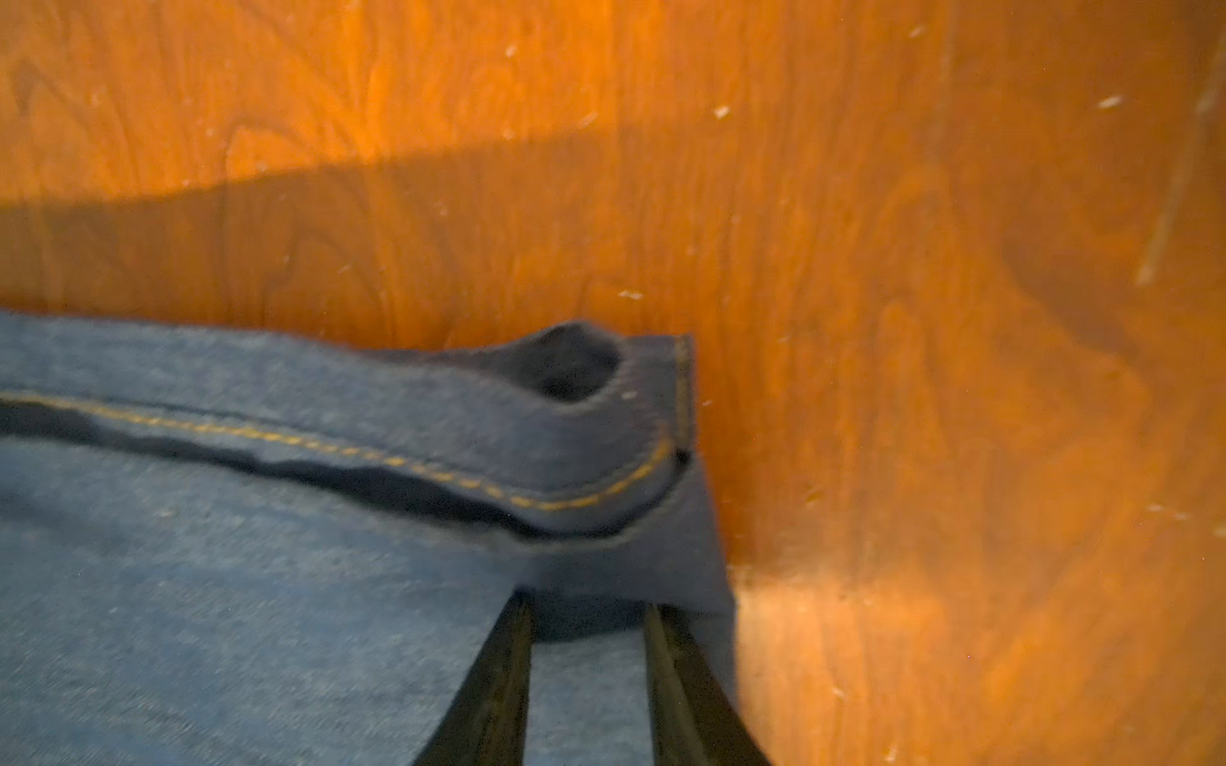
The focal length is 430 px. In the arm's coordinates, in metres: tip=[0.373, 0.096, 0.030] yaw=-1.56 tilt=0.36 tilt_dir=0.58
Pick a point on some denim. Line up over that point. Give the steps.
Denim: pixel (270, 650)
Going straight down, the gripper lands at: (599, 568)
Offset right in the image ≈ -0.083 m
Offset up in the image ≈ -0.019 m
Image right, in the arm's axes = (cos(yaw), sin(yaw)) = (cos(-1.56), sin(-1.56)) = (0.011, -1.000)
Image up, in the arm's axes = (-sin(yaw), cos(yaw)) = (1.000, 0.011)
Move = offset right × image right + offset up × image up = -0.083 × (0.011, -1.000) + (-0.019) × (1.000, 0.011) = (-0.020, 0.083) m
Goal = tip + move = (0.373, 0.096) + (-0.020, 0.083) = (0.353, 0.179) m
Distance to move = √((-0.020)² + 0.083²) = 0.085 m
Lined up before moving (within 0.02 m)? 0.085 ≥ 0.02, so no
